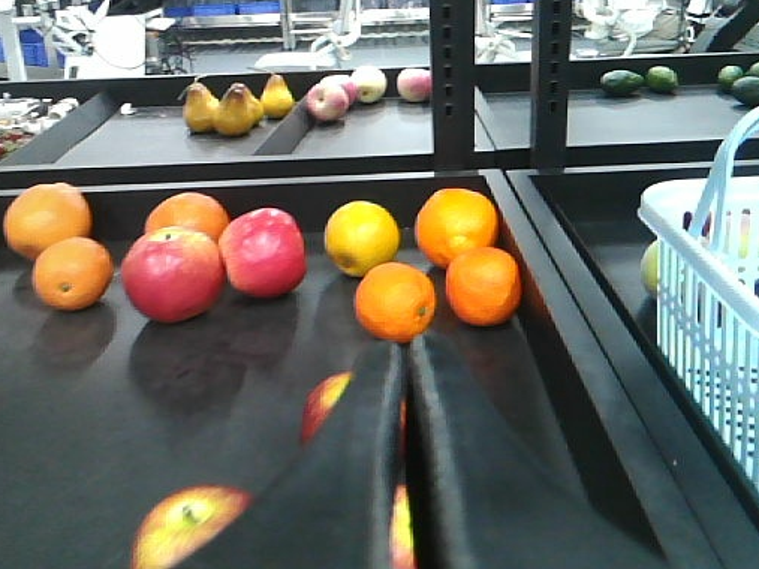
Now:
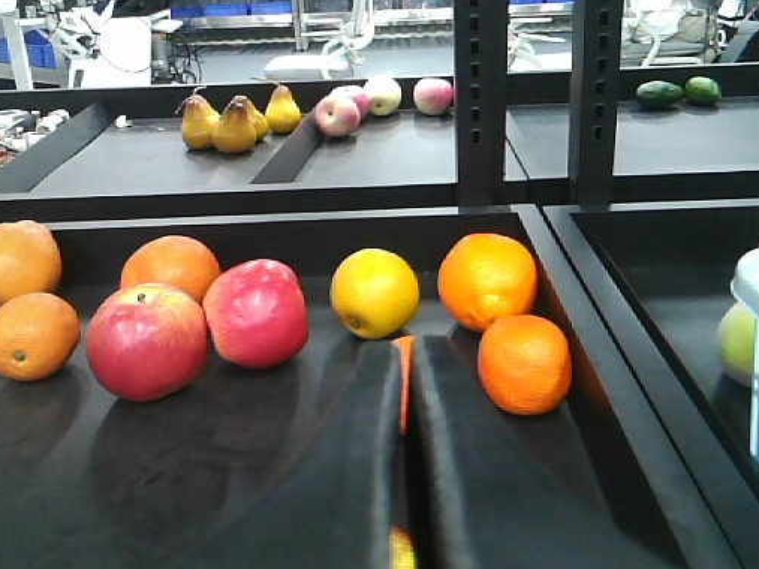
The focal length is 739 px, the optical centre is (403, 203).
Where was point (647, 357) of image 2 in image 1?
[579, 273]
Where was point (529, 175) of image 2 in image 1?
[496, 147]
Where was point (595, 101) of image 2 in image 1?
[549, 78]
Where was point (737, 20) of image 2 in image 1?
[704, 17]
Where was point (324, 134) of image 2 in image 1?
[315, 118]
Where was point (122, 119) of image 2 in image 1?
[126, 106]
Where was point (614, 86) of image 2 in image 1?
[567, 65]
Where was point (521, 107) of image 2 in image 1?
[496, 94]
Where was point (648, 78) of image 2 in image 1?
[612, 67]
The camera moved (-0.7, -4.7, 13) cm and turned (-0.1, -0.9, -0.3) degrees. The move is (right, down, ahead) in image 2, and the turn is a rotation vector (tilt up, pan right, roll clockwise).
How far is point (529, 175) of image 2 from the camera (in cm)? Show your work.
Match in image 1: (496, 147)
Lens distortion: small
Without the rotation = (496, 147) rotated by (0.1, 0.9, 0.3) degrees = (508, 146)
Parallax in y = 146 - 175 = -29 px
Pixels from centre = 146 - 203 = -57 px
Depth = (focal length * move down - pixels from centre * move ahead) / parallax = (739 * (-4.7) - (-57) * 13) / (-29) = (-3473.3 - (-741)) / (-29) = -2732.3 / (-29) = 94.2 cm
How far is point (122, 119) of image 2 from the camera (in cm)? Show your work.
Match in image 1: (126, 106)
Lens distortion: small
Without the rotation = (126, 106) rotated by (0.1, 0.9, 0.3) degrees = (140, 104)
Parallax in x = 140 - 122 = 18 px
Pixels from centre = 140 - 403 = -263 px
Depth = (focal length * move right - pixels from centre * move ahead) / parallax = (739 * (-0.7) - (-263) * 13) / 18 = (-517.3 - (-3419)) / 18 = 2901.7 / 18 = 161.2 cm
